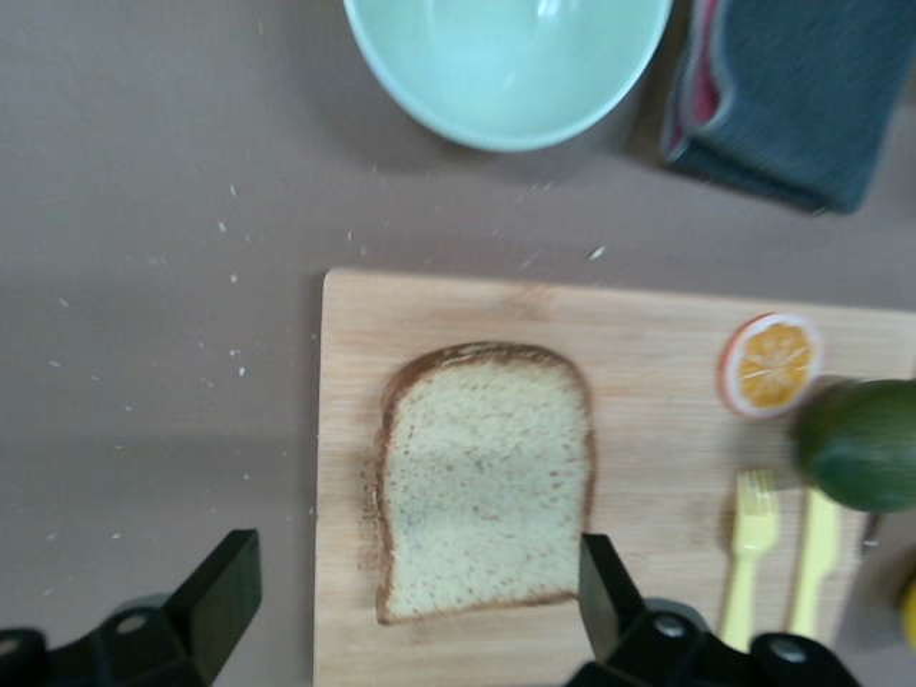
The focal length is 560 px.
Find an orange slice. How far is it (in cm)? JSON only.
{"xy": [770, 364], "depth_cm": 29.1}
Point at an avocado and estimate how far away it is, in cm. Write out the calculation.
Position in the image: (853, 432)
Endpoints: (853, 381), (853, 508)
Apparent size = 508 − 381 = 127 px
Actual size ≈ 6.4 cm
Distance from the camera = focal length × actual size ÷ apparent size = 560 × 6.4 ÷ 127 = 28.2 cm
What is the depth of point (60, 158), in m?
0.23
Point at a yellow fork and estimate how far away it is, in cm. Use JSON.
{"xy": [754, 536], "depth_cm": 31.0}
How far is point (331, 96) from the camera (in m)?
0.24
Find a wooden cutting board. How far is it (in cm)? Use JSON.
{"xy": [673, 450], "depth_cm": 30.0}
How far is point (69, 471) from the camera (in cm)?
26.6
